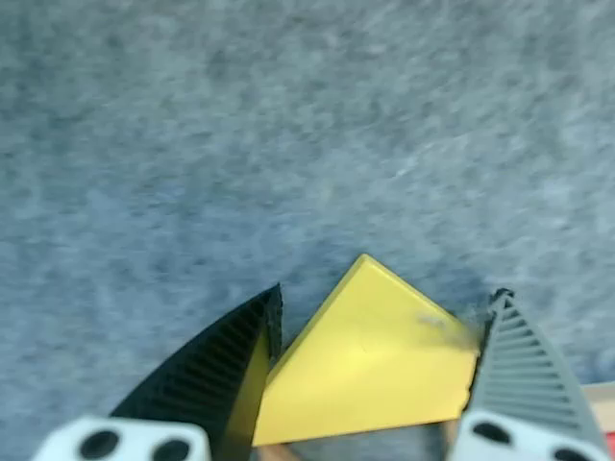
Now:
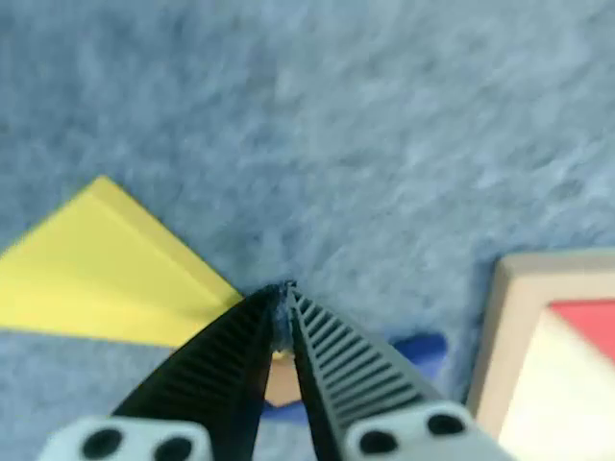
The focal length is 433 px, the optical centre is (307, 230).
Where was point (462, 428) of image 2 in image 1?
on the gripper
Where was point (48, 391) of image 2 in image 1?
out of view
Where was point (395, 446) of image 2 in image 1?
on the gripper
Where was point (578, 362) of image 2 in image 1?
out of view
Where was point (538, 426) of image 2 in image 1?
out of view
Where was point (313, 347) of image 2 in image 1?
on the gripper
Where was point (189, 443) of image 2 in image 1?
on the gripper
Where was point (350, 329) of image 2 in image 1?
on the gripper
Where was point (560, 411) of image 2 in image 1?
out of view
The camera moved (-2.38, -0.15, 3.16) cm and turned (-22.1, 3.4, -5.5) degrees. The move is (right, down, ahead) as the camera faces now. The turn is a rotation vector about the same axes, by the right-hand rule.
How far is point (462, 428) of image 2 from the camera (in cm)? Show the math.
Same point in image 1: it moves with the camera, so can't triangulate
Depth ≈ 7.5 cm
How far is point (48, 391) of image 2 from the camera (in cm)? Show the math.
Same point in image 1: out of view, so can't triangulate
Depth ≈ 14.6 cm
